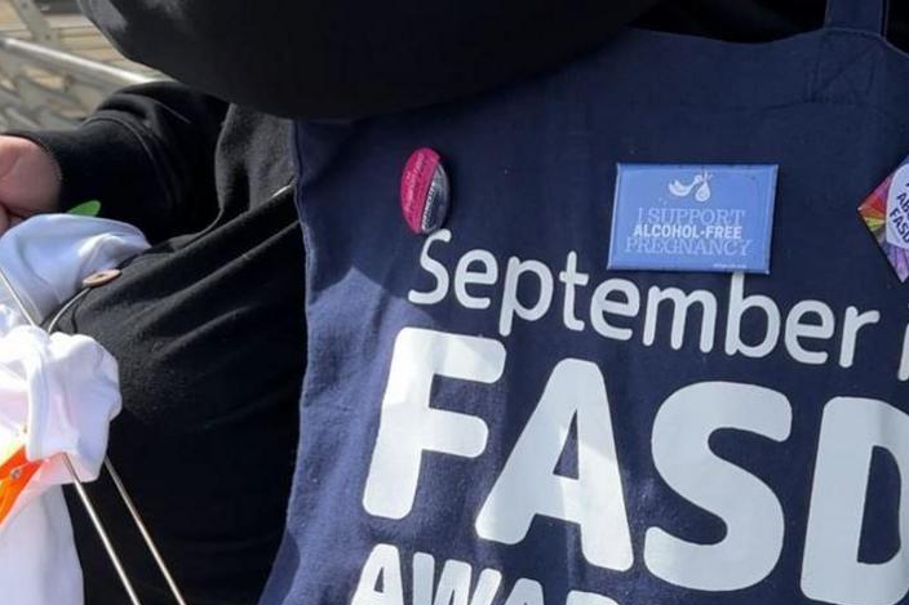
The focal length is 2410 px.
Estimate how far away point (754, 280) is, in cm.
95.7
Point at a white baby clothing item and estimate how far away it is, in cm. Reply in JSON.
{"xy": [36, 573], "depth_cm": 115.3}
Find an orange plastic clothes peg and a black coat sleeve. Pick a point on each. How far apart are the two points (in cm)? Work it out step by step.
Orange plastic clothes peg: pixel (4, 484), depth ≈ 112.6 cm
Black coat sleeve: pixel (142, 156), depth ≈ 127.5 cm
Gap in the image plane ≈ 18.0 cm
Depth gap = 127.5 - 112.6 = 14.9 cm
Total distance = sqrt(gap in the image plane^2 + depth gap^2) = sqrt(18.0^2 + 14.9^2) = 23.4 cm
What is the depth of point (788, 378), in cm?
95.5
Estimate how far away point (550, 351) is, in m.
0.979
